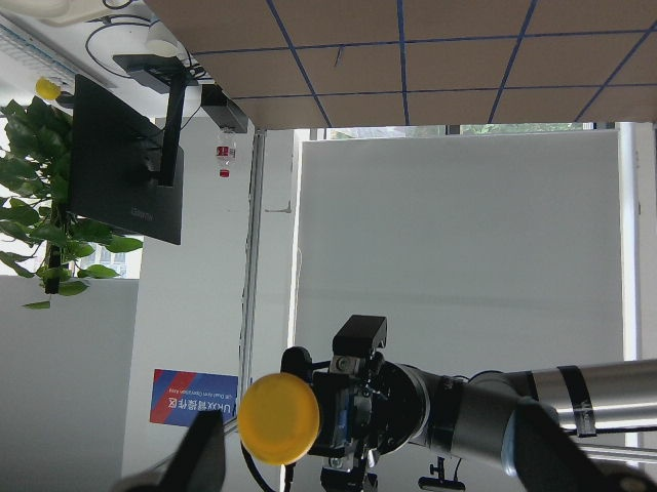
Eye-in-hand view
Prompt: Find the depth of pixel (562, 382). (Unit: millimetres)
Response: 559 mm

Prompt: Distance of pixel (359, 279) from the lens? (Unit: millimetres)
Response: 2588 mm

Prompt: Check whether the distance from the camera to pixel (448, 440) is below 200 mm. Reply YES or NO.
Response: NO

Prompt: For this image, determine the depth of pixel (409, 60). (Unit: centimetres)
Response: 107.7 cm

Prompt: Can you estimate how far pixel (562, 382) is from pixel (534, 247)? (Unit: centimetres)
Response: 203.4 cm

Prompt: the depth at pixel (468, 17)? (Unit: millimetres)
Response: 908 mm

